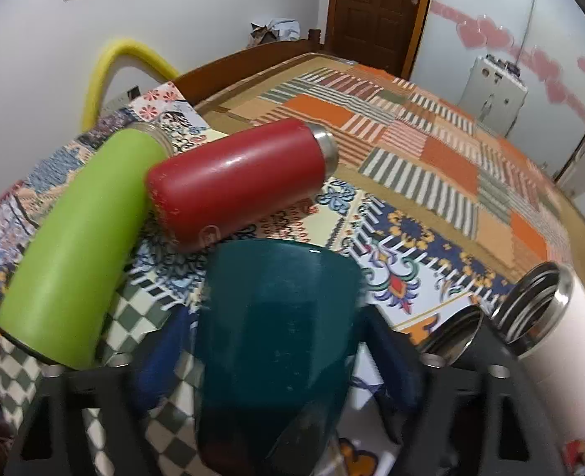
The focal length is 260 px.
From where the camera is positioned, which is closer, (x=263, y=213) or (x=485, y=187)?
(x=263, y=213)

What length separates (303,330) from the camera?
77mm

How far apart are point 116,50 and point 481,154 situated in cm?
143.7

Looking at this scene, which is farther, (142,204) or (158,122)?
(158,122)

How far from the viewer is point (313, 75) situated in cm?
80.5

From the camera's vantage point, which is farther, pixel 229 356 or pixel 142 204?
pixel 142 204

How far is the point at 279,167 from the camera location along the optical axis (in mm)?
149

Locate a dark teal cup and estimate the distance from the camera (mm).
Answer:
(277, 342), 74 mm

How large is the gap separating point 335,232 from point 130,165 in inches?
5.86

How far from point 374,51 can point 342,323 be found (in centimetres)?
269.8

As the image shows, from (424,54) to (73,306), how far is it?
6.832 feet

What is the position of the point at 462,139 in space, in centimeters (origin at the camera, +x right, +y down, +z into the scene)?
(57.4, -32.9, 67.8)

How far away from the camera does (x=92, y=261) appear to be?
0.105m

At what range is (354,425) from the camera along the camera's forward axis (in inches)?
4.31

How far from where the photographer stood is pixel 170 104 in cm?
48.1

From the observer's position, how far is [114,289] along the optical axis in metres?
0.126

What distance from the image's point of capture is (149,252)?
0.160m

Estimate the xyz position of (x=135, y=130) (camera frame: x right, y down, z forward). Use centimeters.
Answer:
(-11.3, -8.0, 15.0)
